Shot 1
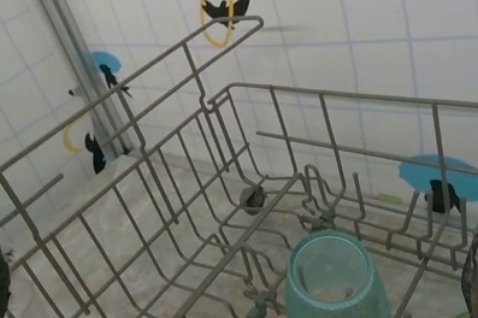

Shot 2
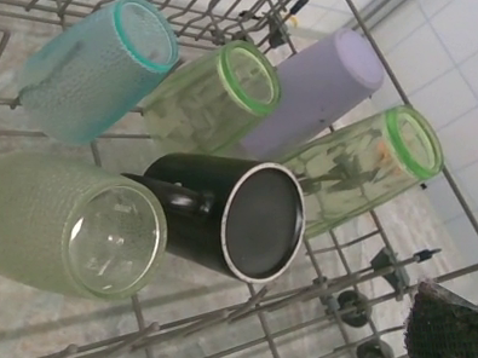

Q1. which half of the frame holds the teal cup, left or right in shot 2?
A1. left

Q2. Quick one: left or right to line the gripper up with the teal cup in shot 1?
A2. right

